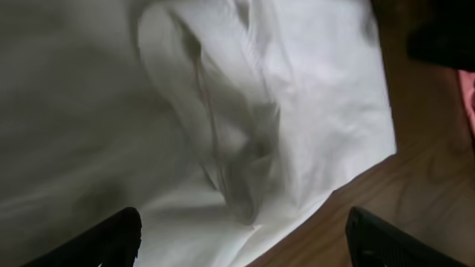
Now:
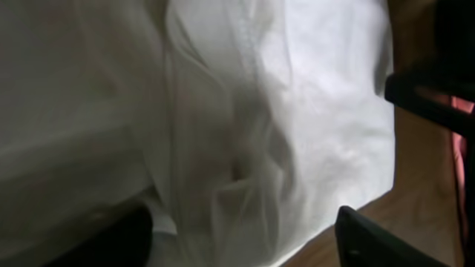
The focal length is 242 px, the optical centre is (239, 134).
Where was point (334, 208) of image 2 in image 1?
[341, 172]
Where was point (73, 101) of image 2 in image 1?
[144, 116]
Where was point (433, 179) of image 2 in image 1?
[445, 138]
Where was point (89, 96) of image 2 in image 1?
[153, 111]
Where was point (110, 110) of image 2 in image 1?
[167, 118]
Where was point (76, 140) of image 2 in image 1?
[150, 142]
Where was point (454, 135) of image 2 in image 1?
[464, 93]
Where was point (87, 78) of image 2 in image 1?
[150, 99]
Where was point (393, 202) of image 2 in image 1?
[405, 163]
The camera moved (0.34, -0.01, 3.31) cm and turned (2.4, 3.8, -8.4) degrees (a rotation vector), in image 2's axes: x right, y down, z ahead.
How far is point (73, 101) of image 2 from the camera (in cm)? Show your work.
Same point in image 1: (144, 116)
Lens distortion: small
With the camera's turn undone = (144, 116) rotated by (-2.4, -3.8, 8.4) degrees = (128, 111)
Parallax in x = 128 - 73 = 55 px
Pixels from centre = 128 - 239 = -111 px
Depth = (focal length · move right - pixels from centre · move ahead) / parallax = (242 · 0.34 - (-111) · 3.31) / 55 = (82.28 - (-367.41)) / 55 = 449.69 / 55 = 8.2 cm
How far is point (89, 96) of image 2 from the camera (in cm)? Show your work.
Same point in image 1: (153, 111)
Lens distortion: small
With the camera's turn undone = (153, 111) rotated by (-2.4, -3.8, 8.4) degrees = (139, 107)
Parallax in x = 139 - 89 = 50 px
Pixels from centre = 139 - 239 = -100 px
Depth = (focal length · move right - pixels from centre · move ahead) / parallax = (242 · 0.34 - (-100) · 3.31) / 50 = (82.28 - (-331)) / 50 = 413.28 / 50 = 8.3 cm
